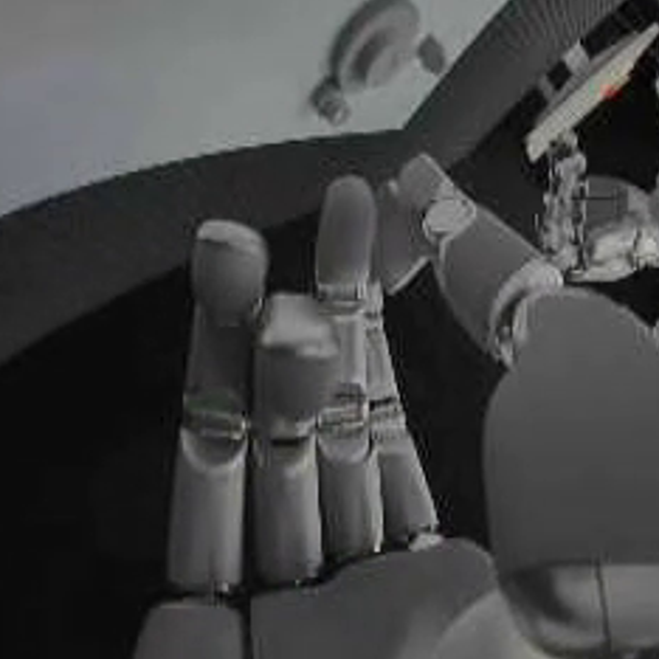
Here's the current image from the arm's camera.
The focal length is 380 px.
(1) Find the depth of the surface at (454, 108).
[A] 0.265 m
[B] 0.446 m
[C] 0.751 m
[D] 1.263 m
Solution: B
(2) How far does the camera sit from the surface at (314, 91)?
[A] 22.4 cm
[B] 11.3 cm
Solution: A
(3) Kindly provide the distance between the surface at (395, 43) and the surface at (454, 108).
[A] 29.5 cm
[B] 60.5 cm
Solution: A
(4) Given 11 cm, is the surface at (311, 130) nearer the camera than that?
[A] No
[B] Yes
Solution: A
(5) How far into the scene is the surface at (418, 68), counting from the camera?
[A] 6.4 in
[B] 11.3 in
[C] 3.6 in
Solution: B
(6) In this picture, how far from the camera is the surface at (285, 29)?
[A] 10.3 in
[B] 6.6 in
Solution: B
